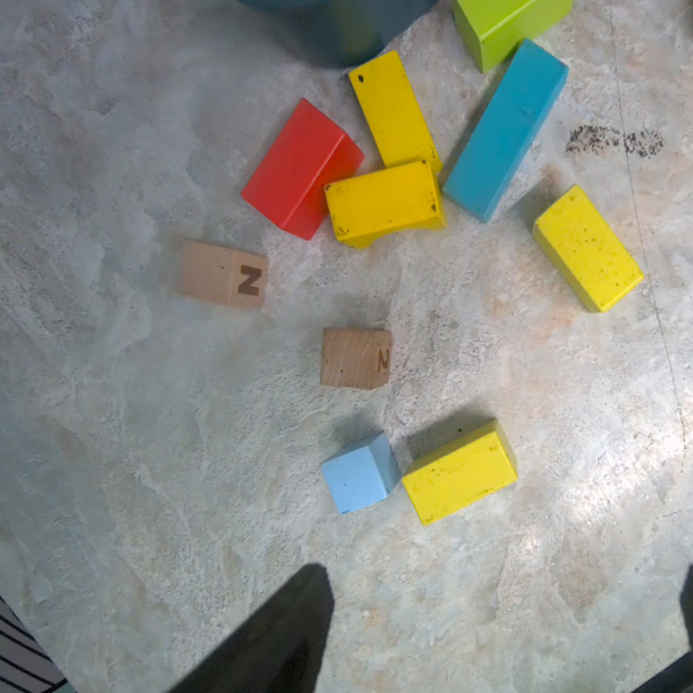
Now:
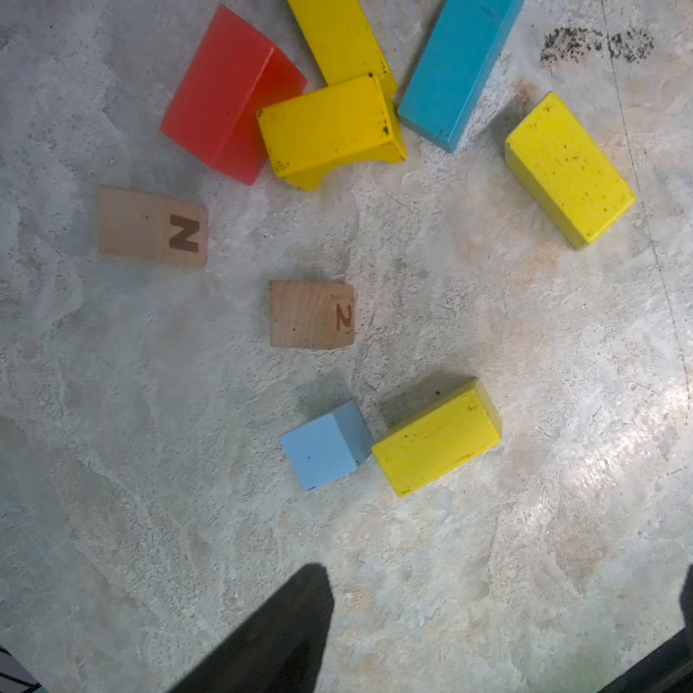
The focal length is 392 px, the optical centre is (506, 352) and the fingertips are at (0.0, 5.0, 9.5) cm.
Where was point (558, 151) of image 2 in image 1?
[579, 233]
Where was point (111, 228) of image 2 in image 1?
[190, 274]
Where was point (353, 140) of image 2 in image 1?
[405, 214]
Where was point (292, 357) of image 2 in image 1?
[332, 391]
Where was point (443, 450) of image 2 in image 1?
[465, 484]
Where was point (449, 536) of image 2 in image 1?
[462, 562]
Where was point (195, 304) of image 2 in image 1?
[250, 340]
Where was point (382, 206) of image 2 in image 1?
[422, 265]
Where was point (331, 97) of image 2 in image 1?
[388, 176]
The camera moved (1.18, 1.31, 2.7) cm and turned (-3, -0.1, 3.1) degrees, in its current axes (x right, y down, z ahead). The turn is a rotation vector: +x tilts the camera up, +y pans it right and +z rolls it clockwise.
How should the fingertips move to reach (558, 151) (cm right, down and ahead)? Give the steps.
Same point in image 1: (579, 233)
Lens distortion: small
Corrected for the turn = (579, 233) rotated by (3, 0.1, -3.1) degrees = (574, 206)
Disparity in y = 206 − 151 = 55 px
Pixels from centre = 206 − 352 = -146 px
Depth = (focal length × move down − pixels from centre × move ahead) ÷ disparity = (392 × 1.31 − (-146) × 2.7) ÷ 55 = (513.52 − (-394.2)) ÷ 55 = 907.72 ÷ 55 = 16.5 cm
Right of the camera ≈ 2.2 cm
Down from the camera ≈ -7.9 cm
Offset = (right, down, depth) − fingertips = (2.2, -7.9, 16.5) − (0.0, 5.0, 9.5) = (2.2, -12.9, 7.0) cm
Between the fingers? no
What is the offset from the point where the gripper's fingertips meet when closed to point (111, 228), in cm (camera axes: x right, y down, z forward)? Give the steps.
Same point in image 1: (190, 274)
Lens distortion: small
Corrected for the turn = (190, 274) rotated by (3, 0.1, -3.1) degrees = (183, 270)
Disparity in x = 183 − 111 = 72 px
Pixels from centre = 183 − 506 = -323 px
Depth = (focal length × move right − pixels from centre × move ahead) ÷ disparity = (392 × 1.18 − (-323) × 2.7) ÷ 72 = (462.56 − (-872.1)) ÷ 72 = 1334.66 ÷ 72 = 18.5 cm
Right of the camera ≈ -18.7 cm
Down from the camera ≈ -5.6 cm
Offset = (right, down, depth) − fingertips = (-18.7, -5.6, 18.5) − (0.0, 5.0, 9.5) = (-18.7, -10.6, 9.0) cm
Between the fingers? no
